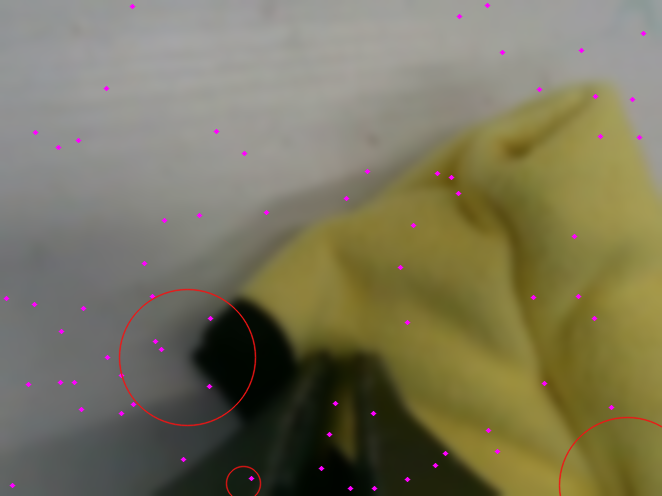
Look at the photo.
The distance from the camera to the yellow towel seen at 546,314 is 151 mm.
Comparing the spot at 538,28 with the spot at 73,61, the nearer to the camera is the spot at 73,61.
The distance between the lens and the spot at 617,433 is 157 mm.
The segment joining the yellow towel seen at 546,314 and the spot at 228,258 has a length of 69 mm.
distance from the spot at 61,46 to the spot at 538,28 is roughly 110 mm
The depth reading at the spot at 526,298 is 150 mm.
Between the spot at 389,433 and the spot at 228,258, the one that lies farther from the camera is the spot at 228,258.
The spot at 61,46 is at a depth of 137 mm.
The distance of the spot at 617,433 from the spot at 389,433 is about 83 mm.
